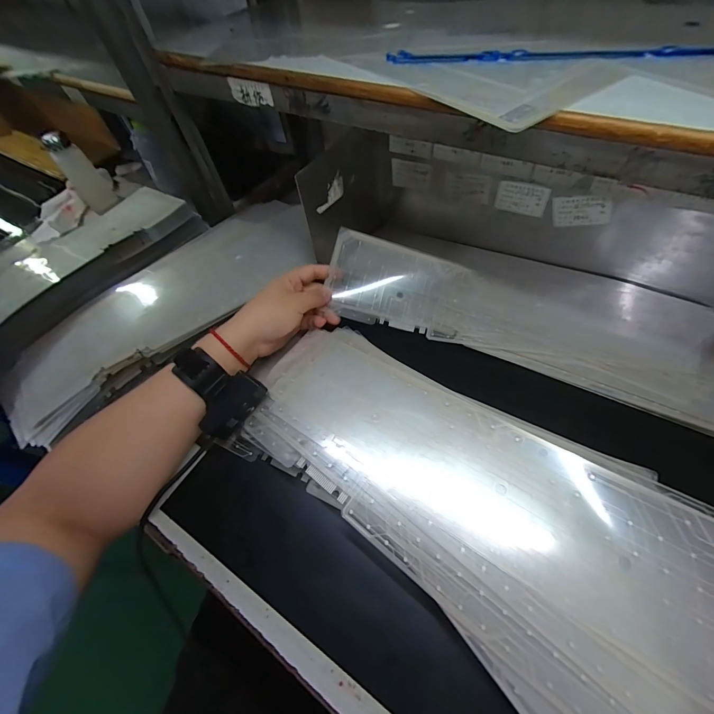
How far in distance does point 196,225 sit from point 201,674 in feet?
2.173

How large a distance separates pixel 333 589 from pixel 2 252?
2.626 feet

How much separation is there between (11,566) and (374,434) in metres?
0.280

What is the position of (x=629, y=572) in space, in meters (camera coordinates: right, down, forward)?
(0.198, 0.156, 0.252)

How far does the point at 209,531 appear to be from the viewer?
13.70 inches

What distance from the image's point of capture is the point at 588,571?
0.840 feet

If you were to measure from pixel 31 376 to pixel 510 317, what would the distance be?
0.580m

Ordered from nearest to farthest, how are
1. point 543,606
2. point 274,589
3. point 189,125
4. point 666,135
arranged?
point 666,135
point 543,606
point 274,589
point 189,125

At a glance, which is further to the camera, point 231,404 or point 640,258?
point 640,258

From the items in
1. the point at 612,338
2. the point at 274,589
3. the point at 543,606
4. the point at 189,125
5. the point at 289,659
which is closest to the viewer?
the point at 543,606

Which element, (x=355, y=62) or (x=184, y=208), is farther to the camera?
(x=184, y=208)

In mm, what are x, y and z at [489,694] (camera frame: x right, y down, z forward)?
(94, 241, 247)

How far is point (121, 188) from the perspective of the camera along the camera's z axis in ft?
2.469

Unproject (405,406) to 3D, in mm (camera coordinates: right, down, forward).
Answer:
(49, 49, 345)

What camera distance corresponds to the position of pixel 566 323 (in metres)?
0.410

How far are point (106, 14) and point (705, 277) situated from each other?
0.751 m

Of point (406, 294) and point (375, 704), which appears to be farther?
point (406, 294)

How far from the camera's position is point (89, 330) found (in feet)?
1.374

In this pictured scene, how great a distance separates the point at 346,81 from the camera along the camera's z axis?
0.289 m

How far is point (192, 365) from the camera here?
356 millimetres

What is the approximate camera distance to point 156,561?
519mm

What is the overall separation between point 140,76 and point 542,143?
0.501 m

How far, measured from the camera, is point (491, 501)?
11.31 inches
